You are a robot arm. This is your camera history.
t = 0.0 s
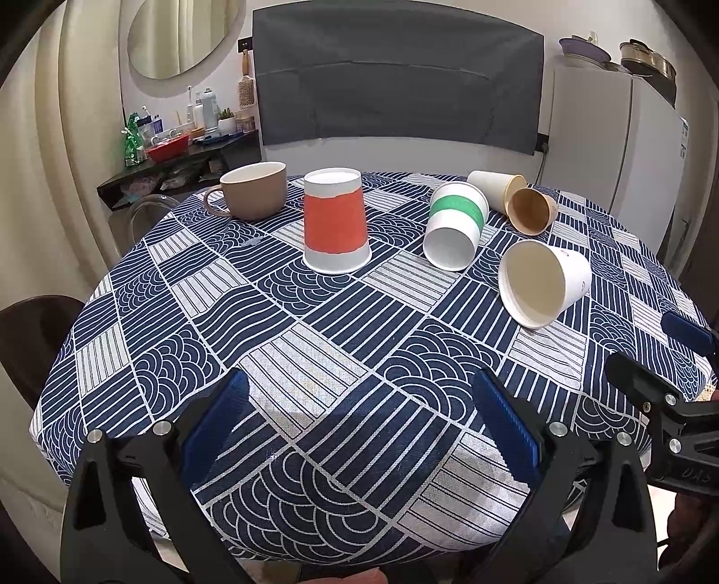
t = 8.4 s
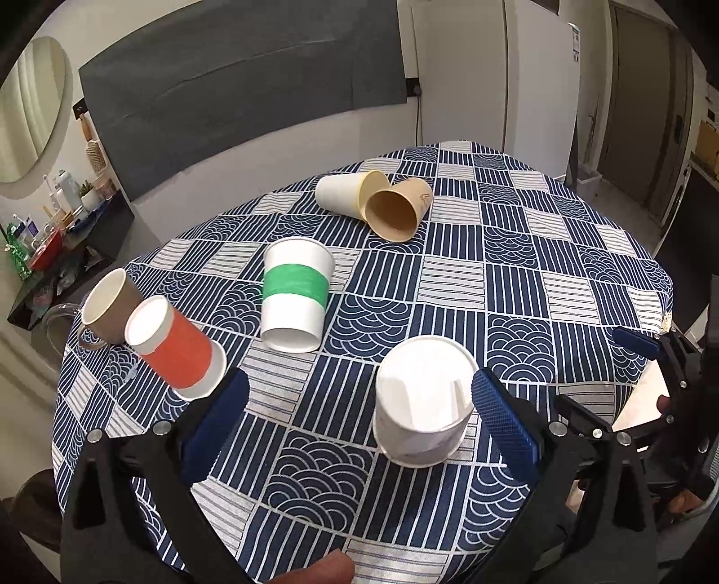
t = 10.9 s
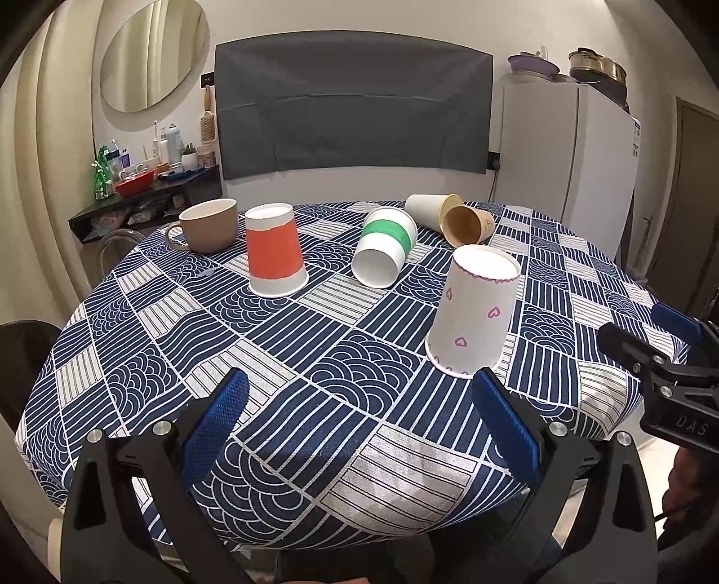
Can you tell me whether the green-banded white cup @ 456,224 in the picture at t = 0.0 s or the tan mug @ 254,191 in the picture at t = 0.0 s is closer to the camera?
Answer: The green-banded white cup
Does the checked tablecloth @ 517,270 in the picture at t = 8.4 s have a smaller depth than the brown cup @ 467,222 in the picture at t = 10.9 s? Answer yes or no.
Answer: Yes
